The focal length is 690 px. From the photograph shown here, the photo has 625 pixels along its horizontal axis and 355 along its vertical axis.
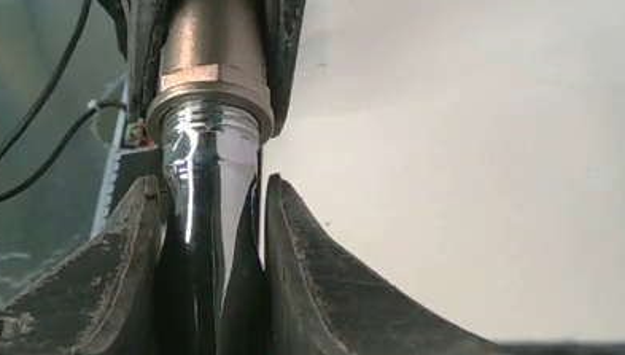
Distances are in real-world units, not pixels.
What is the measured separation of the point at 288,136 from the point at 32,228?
0.217 meters

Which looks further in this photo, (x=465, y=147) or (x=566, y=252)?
(x=465, y=147)

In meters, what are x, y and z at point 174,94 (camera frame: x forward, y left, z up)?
(0.134, 0.028, 0.017)

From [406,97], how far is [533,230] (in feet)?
0.461

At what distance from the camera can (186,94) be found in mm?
133

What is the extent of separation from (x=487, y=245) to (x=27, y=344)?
39.7 centimetres

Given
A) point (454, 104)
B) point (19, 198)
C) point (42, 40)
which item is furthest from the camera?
point (42, 40)

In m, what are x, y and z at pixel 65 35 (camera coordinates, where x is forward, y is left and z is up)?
(0.678, 0.257, 0.147)

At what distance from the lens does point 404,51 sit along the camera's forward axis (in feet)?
1.812

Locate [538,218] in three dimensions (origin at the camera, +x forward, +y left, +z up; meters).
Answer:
(0.443, -0.135, -0.024)

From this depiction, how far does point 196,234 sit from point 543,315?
330 millimetres

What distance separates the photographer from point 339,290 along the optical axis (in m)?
0.091

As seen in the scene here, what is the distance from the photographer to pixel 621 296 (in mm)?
404

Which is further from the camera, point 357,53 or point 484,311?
point 357,53

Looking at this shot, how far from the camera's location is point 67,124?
0.591 metres

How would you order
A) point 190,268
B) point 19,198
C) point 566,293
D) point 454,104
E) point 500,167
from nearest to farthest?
point 190,268
point 566,293
point 500,167
point 454,104
point 19,198

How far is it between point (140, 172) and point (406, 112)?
0.210 meters

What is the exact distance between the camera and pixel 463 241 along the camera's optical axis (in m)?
0.445

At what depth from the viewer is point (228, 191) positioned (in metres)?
0.125

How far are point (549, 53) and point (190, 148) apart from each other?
442mm

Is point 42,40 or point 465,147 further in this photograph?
point 42,40

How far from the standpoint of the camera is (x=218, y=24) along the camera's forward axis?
0.462 ft

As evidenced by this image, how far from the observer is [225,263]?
0.383 feet
